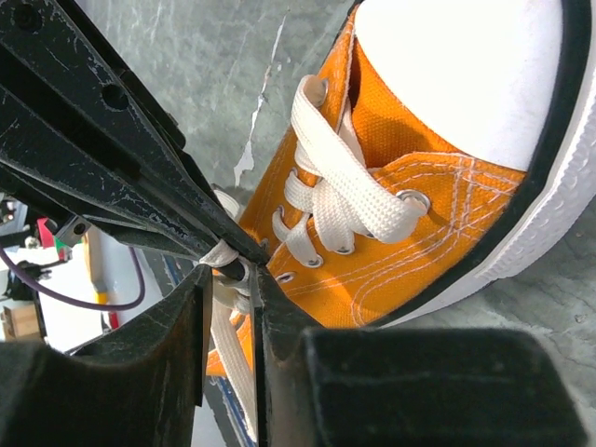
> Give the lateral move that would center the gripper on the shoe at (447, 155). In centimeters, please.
right 5
